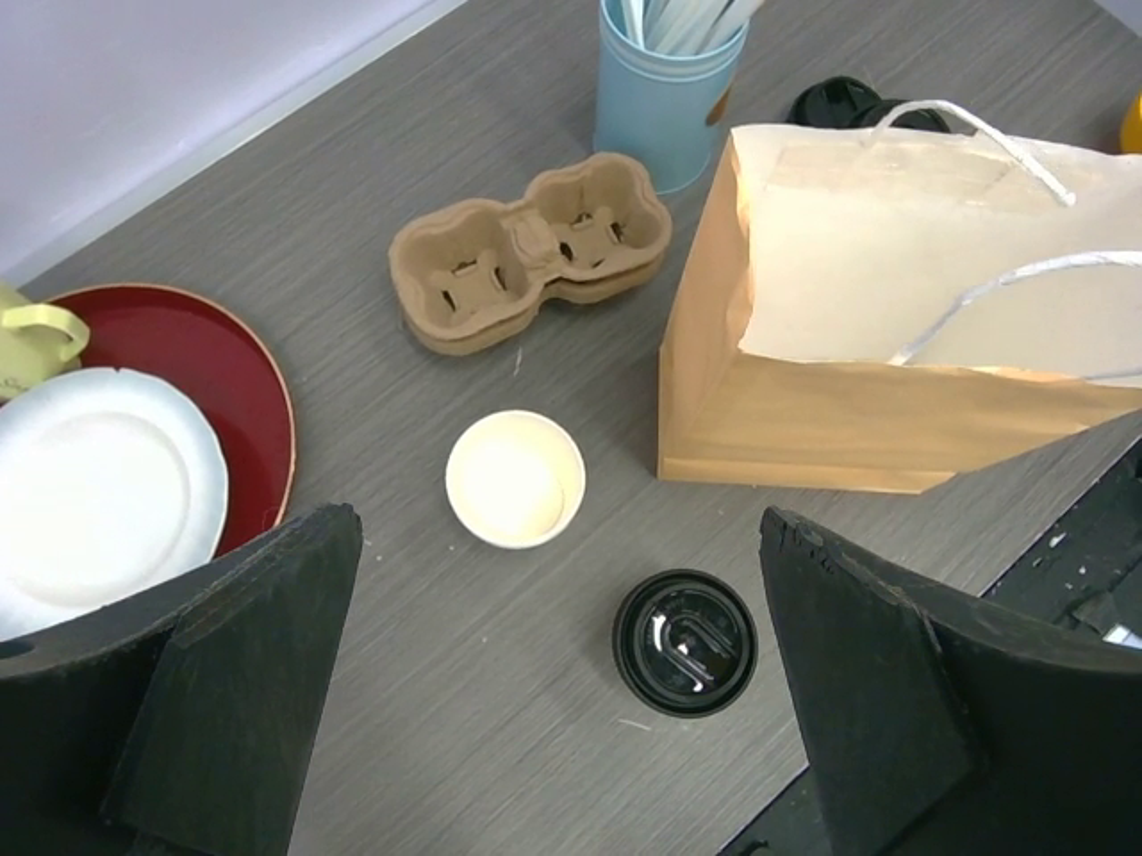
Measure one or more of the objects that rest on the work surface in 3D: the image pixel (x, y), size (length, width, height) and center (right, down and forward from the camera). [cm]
- cardboard cup carrier: [470, 275], [21.1, 10.9, 7.8], [-2.9, -12.7, 55.9] cm

